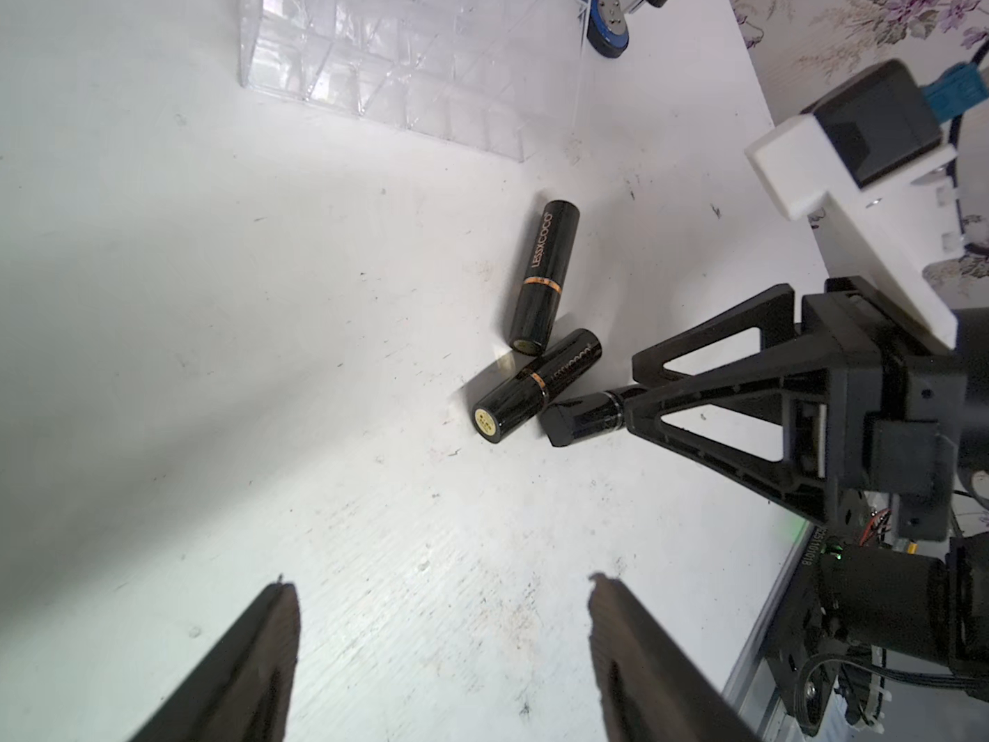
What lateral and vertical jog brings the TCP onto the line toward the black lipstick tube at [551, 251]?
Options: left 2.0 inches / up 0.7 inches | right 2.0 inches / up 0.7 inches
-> right 2.0 inches / up 0.7 inches
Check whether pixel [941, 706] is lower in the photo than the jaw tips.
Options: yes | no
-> yes
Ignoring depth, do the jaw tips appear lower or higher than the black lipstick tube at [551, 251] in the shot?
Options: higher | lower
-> lower
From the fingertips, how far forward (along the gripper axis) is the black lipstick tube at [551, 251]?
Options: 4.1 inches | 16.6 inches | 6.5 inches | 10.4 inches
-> 6.5 inches
